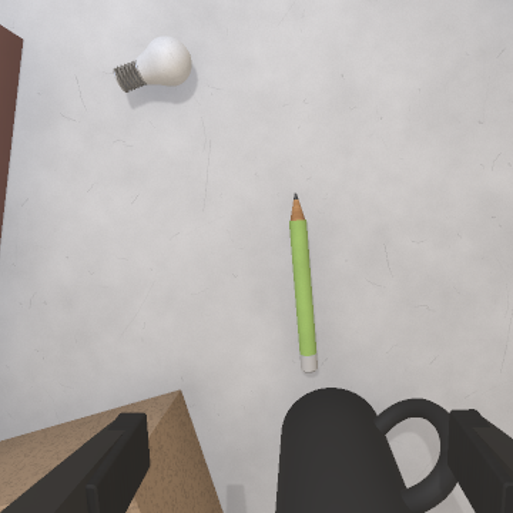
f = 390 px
| gripper tip distance to the bulb | 20 centimetres |
| lateral correction for the mug | right |
| forward gap from the fingertips along the gripper's pointing direction to the mug | 5 centimetres |
| the surface at <73, 32> left-right relation to gripper | left |
| finger alignment to the pen | 0 centimetres to the right, 2 centimetres up |
